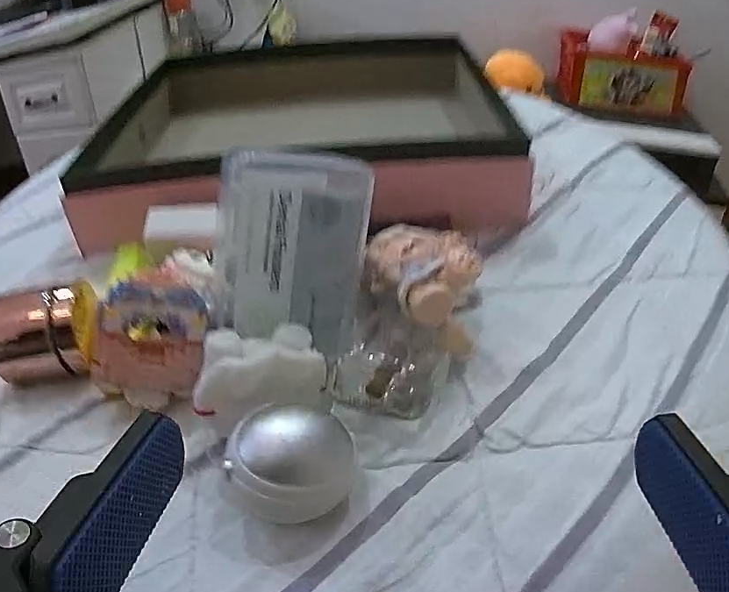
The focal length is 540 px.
Give a pixel on a small doll, and its distance along the optical axis in cm.
=> (x=425, y=271), 23.4 cm
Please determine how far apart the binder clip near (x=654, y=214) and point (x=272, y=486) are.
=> No binder clip in view
Point to the white plush, then give the depth in cm.
=> (x=259, y=372), 18.6 cm
Where in the image can you see the silver dome?
=> (x=289, y=460)
